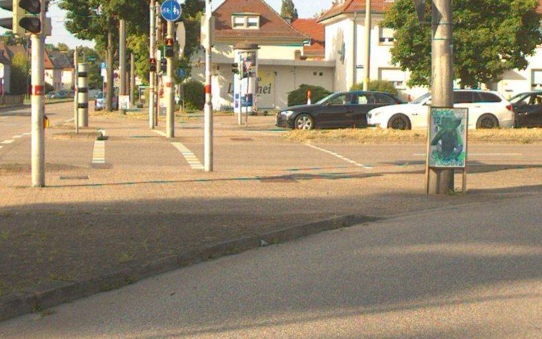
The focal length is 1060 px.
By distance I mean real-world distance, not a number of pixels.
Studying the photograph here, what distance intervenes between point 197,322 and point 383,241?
164 inches

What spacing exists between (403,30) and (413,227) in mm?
45795

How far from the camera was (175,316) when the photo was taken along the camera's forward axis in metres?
7.24

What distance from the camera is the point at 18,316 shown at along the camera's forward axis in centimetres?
716

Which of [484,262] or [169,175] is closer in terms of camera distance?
[484,262]

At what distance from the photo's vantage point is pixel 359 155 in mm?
24904

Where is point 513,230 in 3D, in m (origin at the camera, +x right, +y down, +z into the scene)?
(2.78, 0.67, 12.20)

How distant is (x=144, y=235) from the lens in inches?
407

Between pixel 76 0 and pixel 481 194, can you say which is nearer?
pixel 481 194

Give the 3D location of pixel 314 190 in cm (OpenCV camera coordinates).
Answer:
(65, 31, 1615)

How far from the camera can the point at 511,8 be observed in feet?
185

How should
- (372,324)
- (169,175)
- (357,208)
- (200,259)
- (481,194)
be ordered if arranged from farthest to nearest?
(169,175) > (481,194) > (357,208) > (200,259) > (372,324)

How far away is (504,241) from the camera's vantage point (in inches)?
439

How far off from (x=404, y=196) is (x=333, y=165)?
21.8 ft

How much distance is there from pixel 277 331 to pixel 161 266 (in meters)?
2.27

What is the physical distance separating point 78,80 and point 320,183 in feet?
106

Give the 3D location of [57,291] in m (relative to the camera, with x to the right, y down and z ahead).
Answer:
(-1.49, 0.81, 7.55)

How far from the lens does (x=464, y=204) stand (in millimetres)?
14813

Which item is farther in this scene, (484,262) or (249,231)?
(249,231)

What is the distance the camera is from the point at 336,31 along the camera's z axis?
74812 millimetres

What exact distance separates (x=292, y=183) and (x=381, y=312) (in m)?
9.82

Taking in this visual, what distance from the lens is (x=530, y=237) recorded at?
11632mm

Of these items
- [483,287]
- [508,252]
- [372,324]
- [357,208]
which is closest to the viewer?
[372,324]
